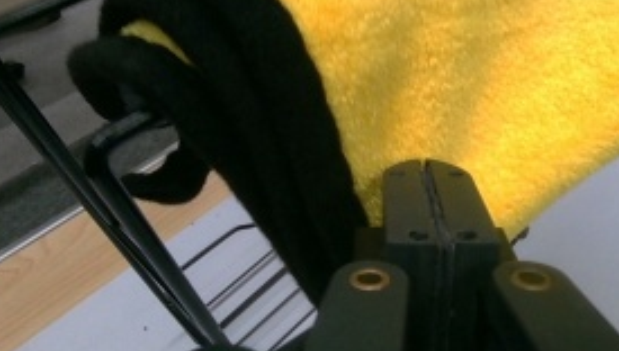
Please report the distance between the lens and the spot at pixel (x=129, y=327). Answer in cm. 35.4 cm, roughly.
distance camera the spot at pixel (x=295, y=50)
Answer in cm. The spot at pixel (x=295, y=50) sits about 9.5 cm away.
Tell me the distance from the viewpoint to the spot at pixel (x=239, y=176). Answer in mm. Approximately 99 mm.
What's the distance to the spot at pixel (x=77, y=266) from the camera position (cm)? About 41.5 cm.
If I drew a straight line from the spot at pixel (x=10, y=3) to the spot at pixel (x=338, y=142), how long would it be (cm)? Close to 136.5 cm.
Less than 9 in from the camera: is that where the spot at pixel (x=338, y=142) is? Yes
